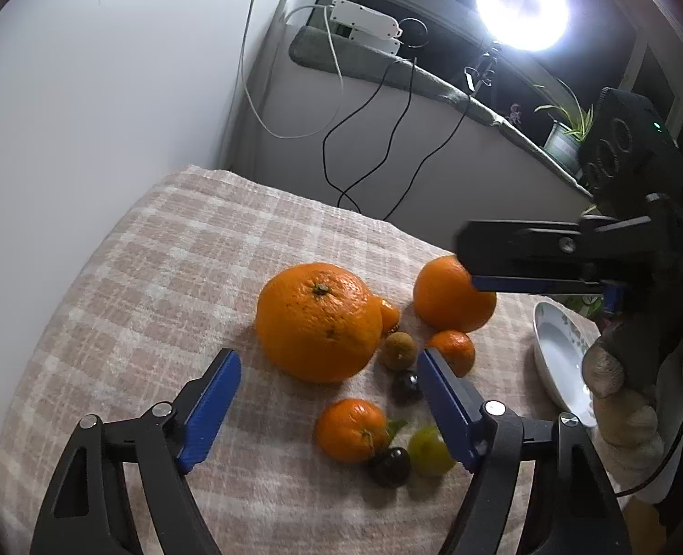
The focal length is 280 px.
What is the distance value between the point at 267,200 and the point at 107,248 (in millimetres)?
166

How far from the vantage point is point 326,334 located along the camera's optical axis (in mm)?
138

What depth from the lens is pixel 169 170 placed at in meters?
0.271

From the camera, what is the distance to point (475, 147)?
20.00 inches

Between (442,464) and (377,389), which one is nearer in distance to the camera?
(442,464)

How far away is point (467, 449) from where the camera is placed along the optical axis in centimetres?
6.3

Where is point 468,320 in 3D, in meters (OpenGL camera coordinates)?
(0.103, -0.035, -0.211)

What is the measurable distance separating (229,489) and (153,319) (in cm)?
11.5

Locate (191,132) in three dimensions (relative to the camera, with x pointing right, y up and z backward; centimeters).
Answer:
(-19.1, 18.6, -29.1)

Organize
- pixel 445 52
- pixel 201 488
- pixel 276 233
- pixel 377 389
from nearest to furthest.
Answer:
pixel 201 488, pixel 377 389, pixel 276 233, pixel 445 52

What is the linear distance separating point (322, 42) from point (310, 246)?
41.6 centimetres

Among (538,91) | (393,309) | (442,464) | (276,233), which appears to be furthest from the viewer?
(538,91)

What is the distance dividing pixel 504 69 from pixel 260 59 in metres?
1.163

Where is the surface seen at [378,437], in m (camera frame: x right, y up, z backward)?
(0.019, -0.080, -0.124)

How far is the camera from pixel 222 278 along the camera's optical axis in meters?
0.197

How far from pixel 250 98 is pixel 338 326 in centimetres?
53.1

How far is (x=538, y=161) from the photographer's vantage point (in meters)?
0.505

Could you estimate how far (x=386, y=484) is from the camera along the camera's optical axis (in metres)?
0.127

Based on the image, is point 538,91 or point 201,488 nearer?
point 201,488

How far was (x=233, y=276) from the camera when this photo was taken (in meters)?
0.203

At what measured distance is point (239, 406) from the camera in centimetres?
14.2

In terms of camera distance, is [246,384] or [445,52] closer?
[246,384]

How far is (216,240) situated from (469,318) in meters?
0.217
